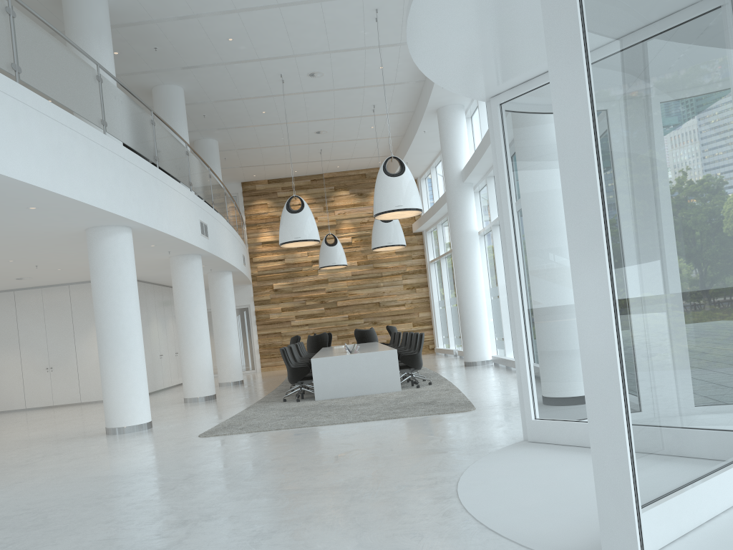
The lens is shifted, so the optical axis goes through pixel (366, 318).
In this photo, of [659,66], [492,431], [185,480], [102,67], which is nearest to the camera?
[659,66]

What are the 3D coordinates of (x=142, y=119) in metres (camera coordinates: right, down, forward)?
(-3.61, -3.22, 10.24)

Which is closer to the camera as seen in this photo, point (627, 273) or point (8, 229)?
point (627, 273)

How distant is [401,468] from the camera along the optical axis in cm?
522

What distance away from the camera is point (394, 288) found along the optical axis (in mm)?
22296

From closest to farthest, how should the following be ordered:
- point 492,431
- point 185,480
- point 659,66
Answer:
point 659,66 < point 185,480 < point 492,431

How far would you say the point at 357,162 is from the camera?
2130 centimetres

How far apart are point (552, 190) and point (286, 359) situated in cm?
673

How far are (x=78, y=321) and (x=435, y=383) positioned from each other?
9698mm

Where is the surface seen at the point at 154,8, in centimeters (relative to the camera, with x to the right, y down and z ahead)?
(-344, -505, 1034)

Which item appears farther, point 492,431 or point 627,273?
point 492,431

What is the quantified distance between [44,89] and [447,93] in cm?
905

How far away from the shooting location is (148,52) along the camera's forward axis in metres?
11.8

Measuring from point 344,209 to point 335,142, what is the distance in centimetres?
375

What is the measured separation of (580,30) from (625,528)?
6.94 ft

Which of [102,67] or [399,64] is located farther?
[399,64]

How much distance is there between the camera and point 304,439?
717 centimetres

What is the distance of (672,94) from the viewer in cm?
247

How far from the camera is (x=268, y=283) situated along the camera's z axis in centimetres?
2229

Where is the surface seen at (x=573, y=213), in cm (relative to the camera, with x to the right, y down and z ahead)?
(90, -46, 276)

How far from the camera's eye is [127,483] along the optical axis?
5.80m

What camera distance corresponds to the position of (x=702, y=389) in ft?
8.08

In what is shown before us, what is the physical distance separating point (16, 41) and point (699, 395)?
756 cm
